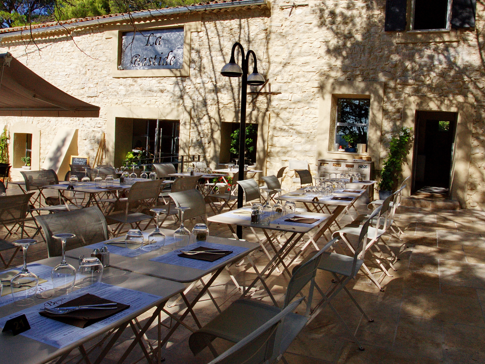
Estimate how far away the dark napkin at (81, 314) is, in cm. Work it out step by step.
Opposite edges: (40, 314), (129, 305)
Actual size ~ 32.3 cm
Size in the image = sqrt((129 - 40)**2 + (314 - 305)**2) = 89 px
Focal length ~ 400 px
Distance from the camera = focal length * actual size / size in the image = 400 * 32.3 / 89 = 145.2 cm
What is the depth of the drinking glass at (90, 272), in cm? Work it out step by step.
Opposite edges: (81, 256), (81, 287)
Actual size ~ 14.0 cm
Size in the image = 287 - 256 = 31 px
Distance from the camera = focal length * actual size / size in the image = 400 * 14.0 / 31 = 180.6 cm
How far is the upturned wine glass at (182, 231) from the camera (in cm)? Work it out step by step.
Opposite edges: (182, 206), (182, 247)
Actual size ~ 26.3 cm
Size in the image = 247 - 206 = 41 px
Distance from the camera = focal length * actual size / size in the image = 400 * 26.3 / 41 = 256.6 cm
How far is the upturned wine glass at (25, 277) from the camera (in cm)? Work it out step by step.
Opposite edges: (27, 238), (23, 305)
Actual size ~ 28.9 cm
Size in the image = sqrt((27 - 23)**2 + (305 - 238)**2) = 67 px
Distance from the camera = focal length * actual size / size in the image = 400 * 28.9 / 67 = 172.5 cm
